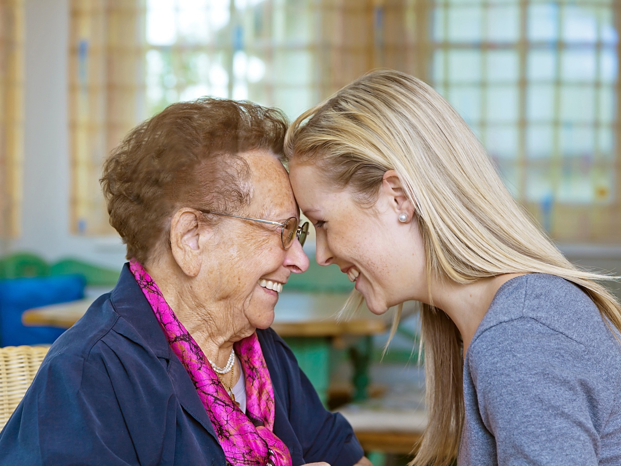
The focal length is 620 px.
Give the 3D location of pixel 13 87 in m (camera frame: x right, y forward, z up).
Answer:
(-2.35, 4.89, 1.15)

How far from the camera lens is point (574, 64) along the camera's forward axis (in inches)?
190

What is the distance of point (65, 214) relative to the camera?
5.22m

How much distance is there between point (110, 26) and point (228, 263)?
177 inches

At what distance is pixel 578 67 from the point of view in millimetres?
4827

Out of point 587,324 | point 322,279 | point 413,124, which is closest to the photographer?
point 587,324

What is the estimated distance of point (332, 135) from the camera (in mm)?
1234

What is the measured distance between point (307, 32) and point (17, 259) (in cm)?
299

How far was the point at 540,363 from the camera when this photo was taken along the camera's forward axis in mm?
895

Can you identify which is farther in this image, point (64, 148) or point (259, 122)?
point (64, 148)

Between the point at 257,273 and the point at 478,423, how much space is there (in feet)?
1.70

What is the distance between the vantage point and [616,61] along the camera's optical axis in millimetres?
4783

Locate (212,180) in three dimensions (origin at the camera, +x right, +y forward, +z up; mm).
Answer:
(-195, 1224, 103)

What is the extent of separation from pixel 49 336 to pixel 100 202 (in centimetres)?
126

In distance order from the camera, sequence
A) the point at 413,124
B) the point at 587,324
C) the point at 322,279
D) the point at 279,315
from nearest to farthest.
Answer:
the point at 587,324
the point at 413,124
the point at 279,315
the point at 322,279

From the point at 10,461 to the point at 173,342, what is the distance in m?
0.35

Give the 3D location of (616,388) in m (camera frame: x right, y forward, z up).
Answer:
(0.48, 0.97, -0.25)

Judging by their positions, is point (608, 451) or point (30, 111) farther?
point (30, 111)

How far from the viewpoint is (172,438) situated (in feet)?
3.45

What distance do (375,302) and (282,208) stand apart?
28cm

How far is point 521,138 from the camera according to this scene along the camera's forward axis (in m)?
4.90

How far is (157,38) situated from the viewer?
16.9ft

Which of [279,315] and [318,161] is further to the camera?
[279,315]
